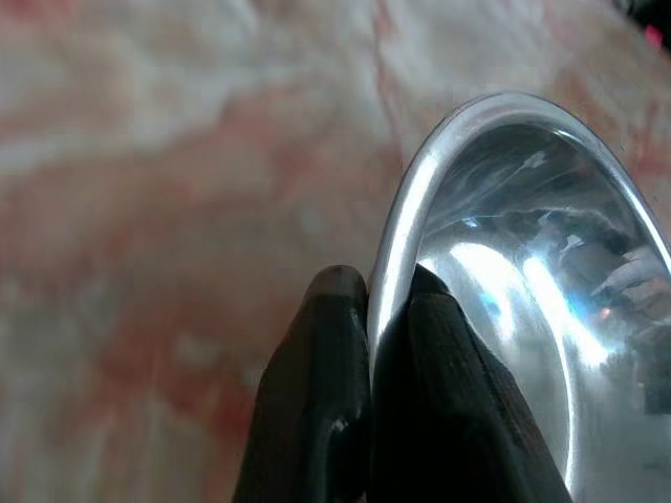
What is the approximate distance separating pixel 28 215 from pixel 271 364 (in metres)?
0.10

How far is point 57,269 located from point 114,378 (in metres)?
0.04

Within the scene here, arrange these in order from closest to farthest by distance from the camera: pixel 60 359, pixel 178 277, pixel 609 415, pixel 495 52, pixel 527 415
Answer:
pixel 527 415
pixel 60 359
pixel 178 277
pixel 609 415
pixel 495 52

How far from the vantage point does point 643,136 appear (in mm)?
452

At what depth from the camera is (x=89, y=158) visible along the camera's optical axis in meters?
0.14

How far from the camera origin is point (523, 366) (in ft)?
0.54

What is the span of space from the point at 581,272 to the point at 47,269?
0.19m

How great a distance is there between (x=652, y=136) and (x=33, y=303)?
57.5cm

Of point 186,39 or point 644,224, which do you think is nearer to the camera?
point 644,224

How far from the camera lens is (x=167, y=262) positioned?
139mm

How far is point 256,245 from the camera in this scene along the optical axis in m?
0.16

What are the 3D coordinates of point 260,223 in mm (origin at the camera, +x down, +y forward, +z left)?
(-10, 163, 30)

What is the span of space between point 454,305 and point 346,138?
153 millimetres

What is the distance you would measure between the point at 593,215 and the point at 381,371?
0.423 feet

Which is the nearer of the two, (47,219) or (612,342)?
(47,219)

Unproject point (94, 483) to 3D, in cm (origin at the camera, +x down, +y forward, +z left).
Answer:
(5.8, 10.5, 6.1)

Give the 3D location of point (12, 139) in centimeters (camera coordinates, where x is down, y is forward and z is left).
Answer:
(-3.4, 13.3, 10.3)

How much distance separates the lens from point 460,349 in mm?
63

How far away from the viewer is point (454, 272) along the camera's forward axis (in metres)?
0.15

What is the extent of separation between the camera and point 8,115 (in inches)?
5.34

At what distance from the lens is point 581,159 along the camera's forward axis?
0.14m

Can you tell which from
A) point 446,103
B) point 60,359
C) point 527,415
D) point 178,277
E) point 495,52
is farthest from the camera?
point 495,52

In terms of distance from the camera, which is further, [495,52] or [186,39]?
[495,52]
